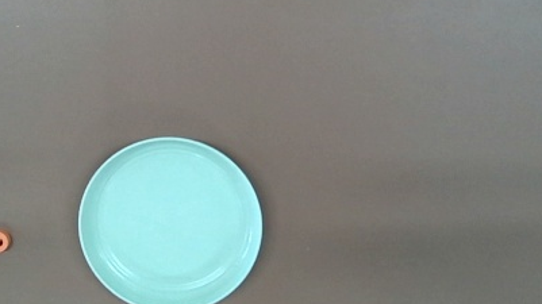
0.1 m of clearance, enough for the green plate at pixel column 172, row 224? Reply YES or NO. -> NO
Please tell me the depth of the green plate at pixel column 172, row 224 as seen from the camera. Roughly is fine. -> 0.58 m
